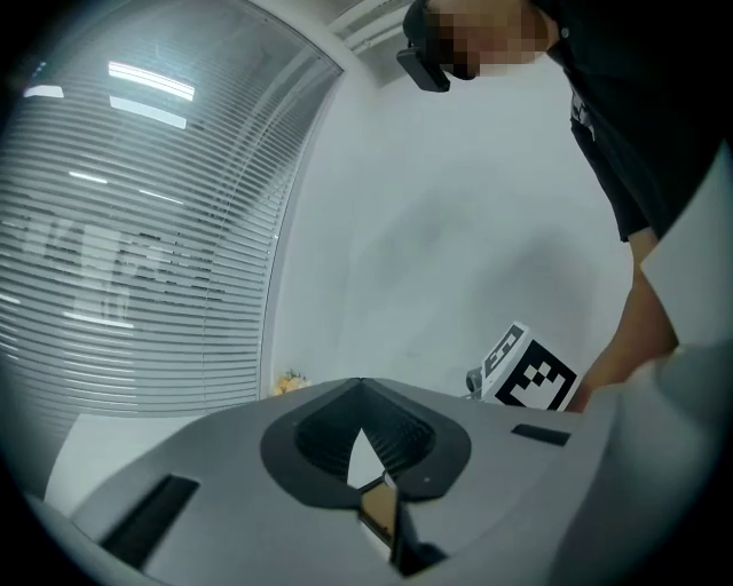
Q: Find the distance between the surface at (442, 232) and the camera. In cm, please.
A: 52.0 centimeters
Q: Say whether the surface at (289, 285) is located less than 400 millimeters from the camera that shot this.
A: no
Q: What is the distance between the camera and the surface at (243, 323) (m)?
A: 0.433 meters
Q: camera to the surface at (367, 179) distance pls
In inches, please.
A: 29.6 inches
